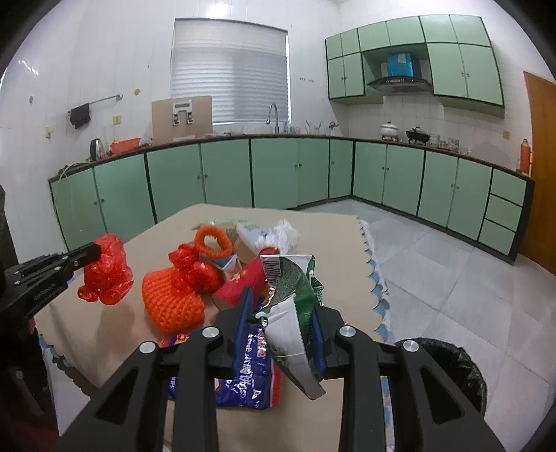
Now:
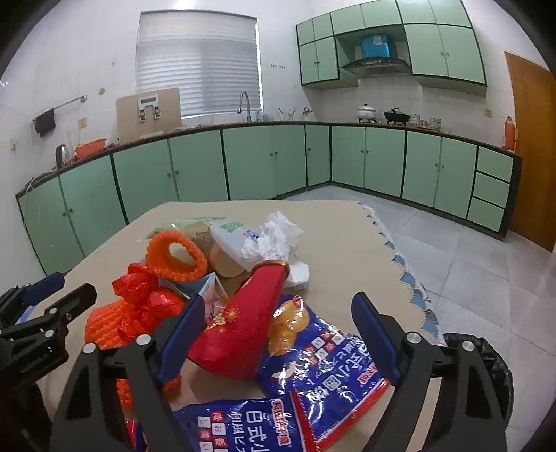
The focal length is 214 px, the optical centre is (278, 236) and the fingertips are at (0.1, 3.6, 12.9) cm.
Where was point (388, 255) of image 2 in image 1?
[366, 271]
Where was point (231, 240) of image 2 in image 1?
[249, 236]
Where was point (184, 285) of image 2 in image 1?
[216, 261]
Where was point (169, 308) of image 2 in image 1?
[205, 271]
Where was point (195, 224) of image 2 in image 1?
[225, 223]
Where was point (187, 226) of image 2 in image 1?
[220, 224]
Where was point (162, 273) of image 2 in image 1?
[204, 251]
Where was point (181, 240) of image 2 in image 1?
[217, 232]
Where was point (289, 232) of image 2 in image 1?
[290, 234]
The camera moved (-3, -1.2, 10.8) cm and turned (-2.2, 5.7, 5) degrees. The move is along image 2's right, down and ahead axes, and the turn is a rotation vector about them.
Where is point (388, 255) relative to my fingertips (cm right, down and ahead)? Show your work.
Same point in image 1: (366, 271)
Lens distortion: too large to triangulate
Estimated depth ≈ 26.0 cm
Right of the camera ≈ 14.8 cm
Down from the camera ≈ 2.6 cm
From the fingertips = (right, down, depth) - fingertips = (14.8, 2.6, 26.0) - (0.1, 3.6, 12.9) = (14.7, -1.0, 13.1) cm
Between the fingers? no
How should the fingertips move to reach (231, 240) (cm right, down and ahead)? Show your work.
Same point in image 1: (249, 236)
Lens distortion: small
Corrected for the turn = (249, 236) rotated by (2.2, -5.7, -5) degrees = (227, 231)
Disparity in y = 231 - 240 = -9 px, too small to triangulate
Estimated depth ≈ 20.8 cm
Right of the camera = (x - centre x) × depth / focal length = (231 - 278) × 20.8 / 214 = -4.6 cm
Down from the camera = (y - centre y) × depth / focal length = (240 - 236) × 20.8 / 214 = 0.4 cm
From the fingertips = (right, down, depth) - fingertips = (-4.6, 0.4, 20.8) - (0.1, 3.6, 12.9) = (-4.7, -3.2, 7.9) cm
Between the fingers? no
